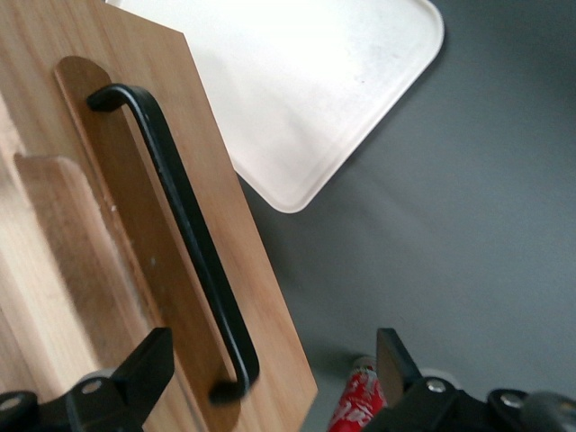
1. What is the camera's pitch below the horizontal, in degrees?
approx. 62 deg
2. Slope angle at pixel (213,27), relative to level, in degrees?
approx. 1 deg
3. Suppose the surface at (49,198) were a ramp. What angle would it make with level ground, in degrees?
approx. 90 deg
